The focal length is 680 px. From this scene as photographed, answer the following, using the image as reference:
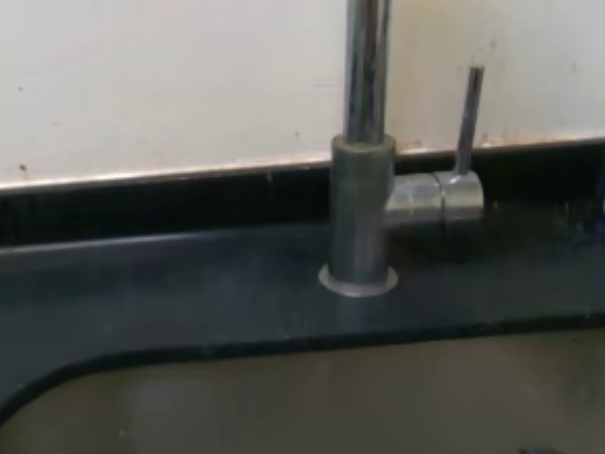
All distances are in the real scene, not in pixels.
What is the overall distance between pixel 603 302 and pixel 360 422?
0.510ft

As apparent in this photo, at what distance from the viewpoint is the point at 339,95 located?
0.49m

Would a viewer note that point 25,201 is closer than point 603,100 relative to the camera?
Yes

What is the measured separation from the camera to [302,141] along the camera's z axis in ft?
1.63

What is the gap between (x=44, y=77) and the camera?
441mm

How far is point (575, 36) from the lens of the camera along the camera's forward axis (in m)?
0.51

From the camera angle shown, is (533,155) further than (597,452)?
Yes

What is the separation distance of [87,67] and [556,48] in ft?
1.07

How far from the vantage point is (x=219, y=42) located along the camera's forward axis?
0.46 m

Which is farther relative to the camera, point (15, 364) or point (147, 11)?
point (147, 11)

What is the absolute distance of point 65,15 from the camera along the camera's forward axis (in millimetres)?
428

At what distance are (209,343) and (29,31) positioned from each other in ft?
0.78

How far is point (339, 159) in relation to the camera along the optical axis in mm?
393

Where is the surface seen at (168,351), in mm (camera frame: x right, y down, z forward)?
(-76, 71, 374)

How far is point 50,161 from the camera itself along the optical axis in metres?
0.47

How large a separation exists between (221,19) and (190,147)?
0.09 m

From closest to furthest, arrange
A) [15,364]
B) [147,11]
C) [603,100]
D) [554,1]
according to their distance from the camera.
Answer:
[15,364] → [147,11] → [554,1] → [603,100]

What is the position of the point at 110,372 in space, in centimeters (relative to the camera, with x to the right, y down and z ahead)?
(-10.7, 8.1, 36.4)

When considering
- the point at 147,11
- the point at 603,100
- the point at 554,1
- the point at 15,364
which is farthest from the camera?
the point at 603,100

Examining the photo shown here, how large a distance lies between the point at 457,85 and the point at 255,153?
0.15 metres

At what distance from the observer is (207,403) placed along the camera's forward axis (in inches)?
15.15

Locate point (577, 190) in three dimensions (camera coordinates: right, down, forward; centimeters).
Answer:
(19.6, -2.6, 54.0)

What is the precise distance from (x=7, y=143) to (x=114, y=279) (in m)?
0.13
